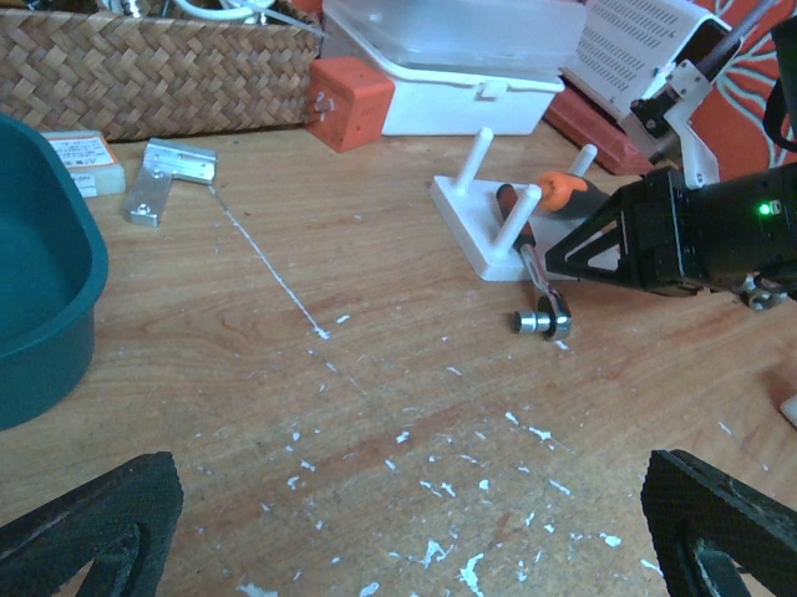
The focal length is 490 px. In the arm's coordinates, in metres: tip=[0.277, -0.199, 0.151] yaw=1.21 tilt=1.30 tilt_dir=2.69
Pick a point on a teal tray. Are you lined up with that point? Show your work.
Teal tray: at (54, 254)
Going straight down, the gripper lands: below the image
Error right in the image ≈ -0.159 m
Error up in the image ≈ 0.156 m
Image right, in the arm's axes = (cos(yaw), sin(yaw)) = (cos(1.21), sin(1.21)) = (0.353, 0.936)
Image up, in the arm's axes = (-sin(yaw), cos(yaw)) = (-0.936, 0.353)
Move = error right × image right + error up × image up = -0.159 × (0.353, 0.936) + 0.156 × (-0.936, 0.353) = (-0.202, -0.094) m
Target = tip + move = (0.277, -0.199) + (-0.202, -0.094) = (0.075, -0.293) m
Distance to move = √((-0.202)² + (-0.094)²) = 0.223 m
Lined up (within 0.02 m)? 0.223 ≥ 0.02, so no
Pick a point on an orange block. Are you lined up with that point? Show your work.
Orange block: at (350, 93)
Going straight down, the gripper lands: below the image
Error right in the image ≈ -0.032 m
Error up in the image ≈ 0.370 m
Image right, in the arm's axes = (cos(yaw), sin(yaw)) = (cos(1.21), sin(1.21)) = (0.353, 0.936)
Image up, in the arm's axes = (-sin(yaw), cos(yaw)) = (-0.936, 0.353)
Move = error right × image right + error up × image up = -0.032 × (0.353, 0.936) + 0.370 × (-0.936, 0.353) = (-0.358, 0.101) m
Target = tip + move = (0.277, -0.199) + (-0.358, 0.101) = (-0.081, -0.098) m
Distance to move = √((-0.358)² + 0.101²) = 0.372 m
Lined up (within 0.02 m)? 0.372 ≥ 0.02, so no
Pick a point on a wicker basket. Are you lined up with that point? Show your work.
Wicker basket: at (126, 77)
Going straight down, the gripper lands: below the image
Error right in the image ≈ -0.173 m
Error up in the image ≈ 0.282 m
Image right, in the arm's axes = (cos(yaw), sin(yaw)) = (cos(1.21), sin(1.21)) = (0.353, 0.936)
Image up, in the arm's axes = (-sin(yaw), cos(yaw)) = (-0.936, 0.353)
Move = error right × image right + error up × image up = -0.173 × (0.353, 0.936) + 0.282 × (-0.936, 0.353) = (-0.325, -0.062) m
Target = tip + move = (0.277, -0.199) + (-0.325, -0.062) = (-0.048, -0.261) m
Distance to move = √((-0.325)² + (-0.062)²) = 0.331 m
Lined up (within 0.02 m)? 0.331 ≥ 0.02, so no
